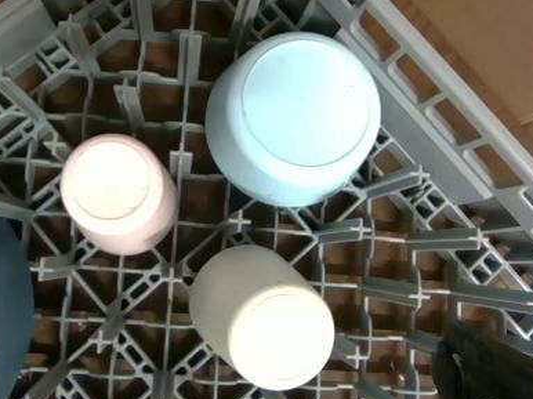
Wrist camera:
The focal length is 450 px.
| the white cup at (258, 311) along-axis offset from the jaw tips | 11 cm |
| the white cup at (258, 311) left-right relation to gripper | right |
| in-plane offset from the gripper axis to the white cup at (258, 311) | right 3 cm / down 7 cm |
